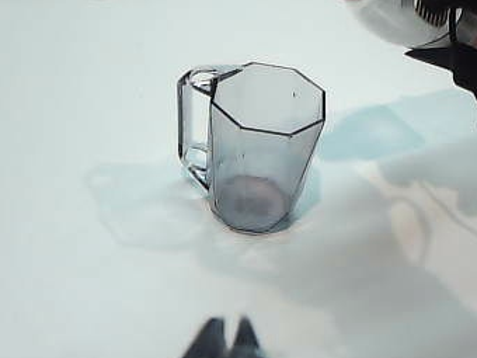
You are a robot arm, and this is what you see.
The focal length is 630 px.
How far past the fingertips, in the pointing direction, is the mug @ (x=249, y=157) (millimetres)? 283
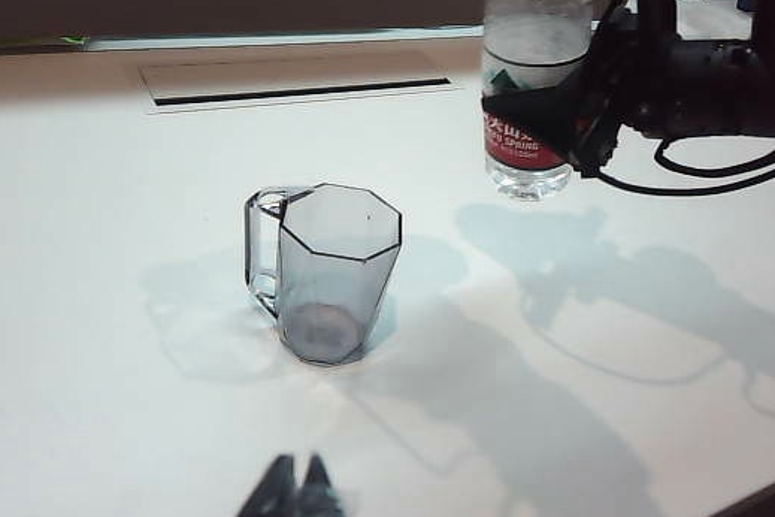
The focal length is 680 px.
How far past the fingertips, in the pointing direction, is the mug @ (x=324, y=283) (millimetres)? 283
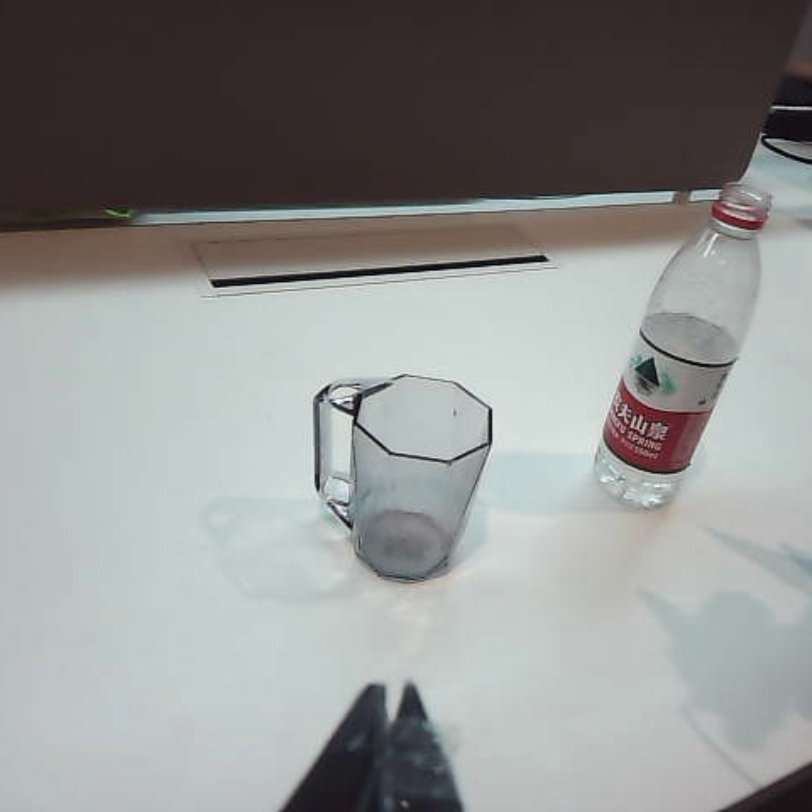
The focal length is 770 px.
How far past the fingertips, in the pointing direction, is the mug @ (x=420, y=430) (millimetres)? 338
